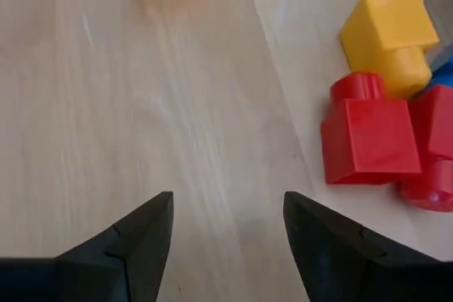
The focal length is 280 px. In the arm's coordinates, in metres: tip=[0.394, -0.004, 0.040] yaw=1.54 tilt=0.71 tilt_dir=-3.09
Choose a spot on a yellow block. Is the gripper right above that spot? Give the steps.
Yellow block: pixel (389, 34)
Where the gripper would land: (228, 216)
Offset right in the picture ~ 0.087 m
Offset up in the picture ~ 0.090 m
Picture right, in the arm's axes = (cos(yaw), sin(yaw)) = (cos(1.54), sin(1.54)) = (0.031, 1.000)
Picture up, in the arm's axes = (-sin(yaw), cos(yaw)) = (-1.000, 0.031)
Move = offset right * picture right + offset up * picture up = 0.087 * (0.031, 1.000) + 0.090 * (-1.000, 0.031) = (-0.087, 0.090) m
New position = tip + move = (0.394, -0.004) + (-0.087, 0.090) = (0.307, 0.086) m
Distance to move = sqrt((-0.087)**2 + 0.090**2) = 0.125 m
Lined up (within 0.02 m)? 0.125 >= 0.02, so no
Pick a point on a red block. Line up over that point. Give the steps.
Red block: pixel (370, 154)
Where the gripper would land: (228, 216)
Offset right in the picture ~ 0.066 m
Offset up in the picture ~ 0.024 m
Picture right, in the arm's axes = (cos(yaw), sin(yaw)) = (cos(1.54), sin(1.54)) = (0.031, 1.000)
Picture up, in the arm's axes = (-sin(yaw), cos(yaw)) = (-1.000, 0.031)
Move = offset right * picture right + offset up * picture up = 0.066 * (0.031, 1.000) + 0.024 * (-1.000, 0.031) = (-0.022, 0.067) m
New position = tip + move = (0.394, -0.004) + (-0.022, 0.067) = (0.372, 0.063) m
Distance to move = sqrt((-0.022)**2 + 0.067**2) = 0.071 m
Lined up to begin with (within 0.02 m)? 0.071 >= 0.02, so no
